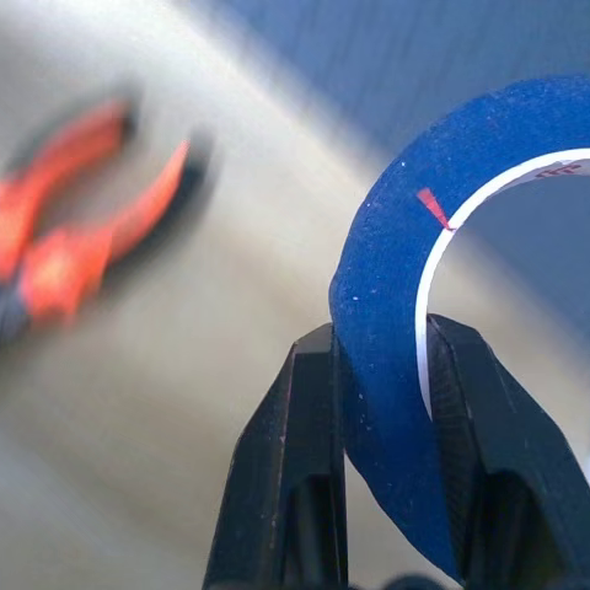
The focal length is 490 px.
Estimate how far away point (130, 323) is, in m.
0.19
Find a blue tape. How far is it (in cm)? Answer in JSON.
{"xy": [513, 125], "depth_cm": 10.0}
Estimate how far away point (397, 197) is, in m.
0.10
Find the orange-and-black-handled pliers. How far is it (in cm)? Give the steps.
Position in the image: (10, 295)
Endpoints: (2, 176), (99, 285)
Apparent size = sqrt((99 - 2)^2 + (285 - 176)^2) = 146 px
Actual size ≈ 5.5 cm
Depth = focal length * actual size / apparent size = 490 * 5.5 / 146 = 18.5 cm
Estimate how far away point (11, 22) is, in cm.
22.3
